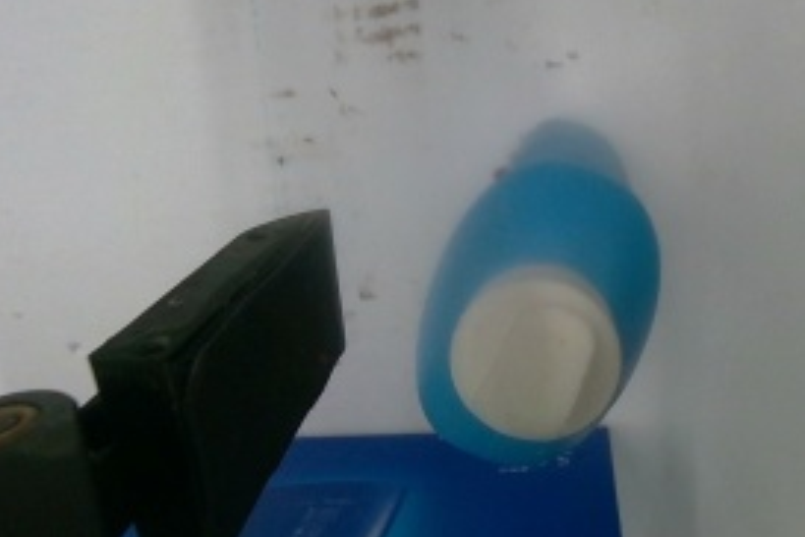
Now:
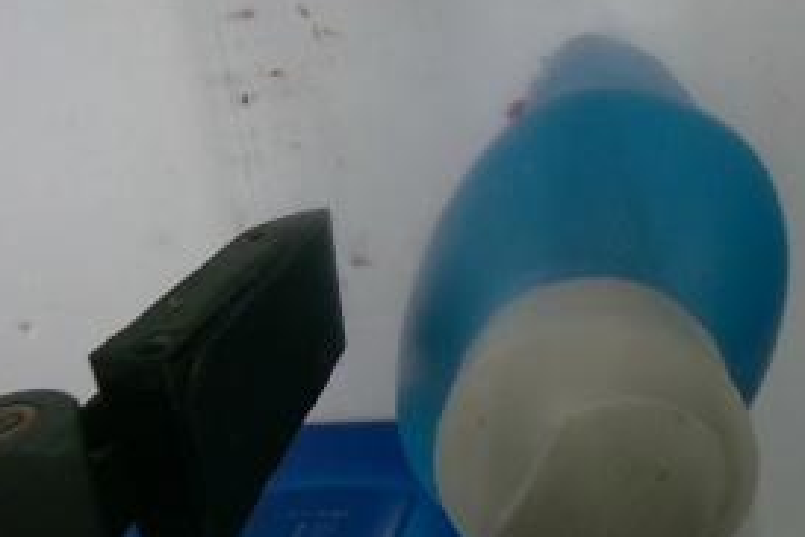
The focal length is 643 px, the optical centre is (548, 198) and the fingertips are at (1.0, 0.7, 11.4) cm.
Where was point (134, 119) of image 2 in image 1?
[188, 173]
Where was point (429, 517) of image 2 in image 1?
[418, 503]
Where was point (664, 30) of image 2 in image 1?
[614, 117]
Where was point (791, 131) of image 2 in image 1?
[712, 197]
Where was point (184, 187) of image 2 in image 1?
[224, 229]
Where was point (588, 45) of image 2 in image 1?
[553, 127]
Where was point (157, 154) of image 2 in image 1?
[205, 202]
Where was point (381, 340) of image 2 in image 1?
[383, 362]
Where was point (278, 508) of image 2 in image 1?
[287, 499]
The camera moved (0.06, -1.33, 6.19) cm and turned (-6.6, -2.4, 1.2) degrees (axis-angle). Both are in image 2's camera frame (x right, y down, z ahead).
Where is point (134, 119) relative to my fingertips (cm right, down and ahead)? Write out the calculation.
Same point in image 1: (188, 173)
Lens distortion: small
With the camera's turn undone = (188, 173) rotated by (6.6, 2.4, -1.2) degrees = (218, 107)
Disparity in x = 218 − 134 = 84 px
Pixels from centre = 218 − 548 = -330 px
Depth = (focal length × move right − pixels from centre × move ahead) ÷ disparity = (643 × 0.06 − (-330) × 6.19) ÷ 84 = (38.58 − (-2042.7)) ÷ 84 = 2081.28 ÷ 84 = 24.8 cm
Right of the camera ≈ -16.2 cm
Down from the camera ≈ -3.1 cm
From the fingertips = (right, down, depth) − fingertips = (-16.2, -3.1, 24.8) − (1.0, 0.7, 11.4) = (-17.2, -3.8, 13.4) cm
Between the fingers? no
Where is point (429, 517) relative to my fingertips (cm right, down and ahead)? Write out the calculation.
Same point in image 1: (418, 503)
Lens distortion: small
With the camera's turn undone = (418, 503) rotated by (6.6, 2.4, -1.2) degrees = (456, 417)
Disparity in y = 417 − 517 = -100 px
Pixels from centre = 417 − 198 = 219 px
Depth = (focal length × move down − pixels from centre × move ahead) ÷ disparity = (643 × (-1.33) − 219 × 6.19) ÷ (-100) = (-855.19 − 1355.61) ÷ (-100) = -2210.8 ÷ (-100) = 22.1 cm
Right of the camera = (x − centre x) × depth ÷ focal length = (429 − 548) × 22.1 ÷ 643 = -4.1 cm
Down from the camera = (y − centre y) × depth ÷ focal length = (517 − 198) × 22.1 ÷ 643 = 11.0 cm
From the fingertips = (right, down, depth) − fingertips = (-4.1, 11.0, 22.1) − (1.0, 0.7, 11.4) = (-5.1, 10.3, 10.7) cm
Between the fingers? no
